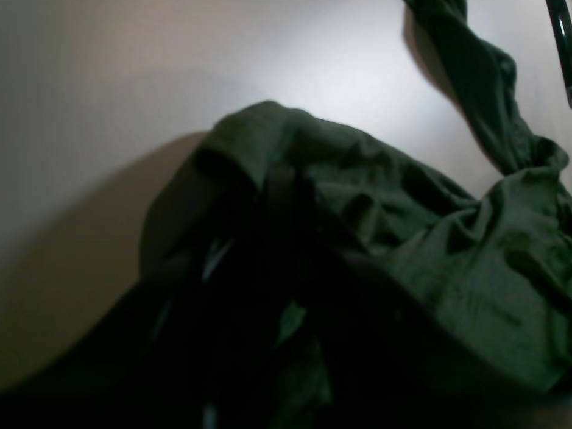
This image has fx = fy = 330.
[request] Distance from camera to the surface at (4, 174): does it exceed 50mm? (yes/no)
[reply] Yes
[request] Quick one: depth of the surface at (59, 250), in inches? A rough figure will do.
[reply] That's 4in.
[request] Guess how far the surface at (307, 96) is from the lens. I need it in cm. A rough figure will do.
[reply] Somewhere near 16cm.
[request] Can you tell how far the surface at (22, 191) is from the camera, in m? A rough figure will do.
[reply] Approximately 0.09m.
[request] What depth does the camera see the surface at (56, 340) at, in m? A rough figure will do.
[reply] 0.09m or so.
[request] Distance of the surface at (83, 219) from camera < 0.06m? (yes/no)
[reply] No
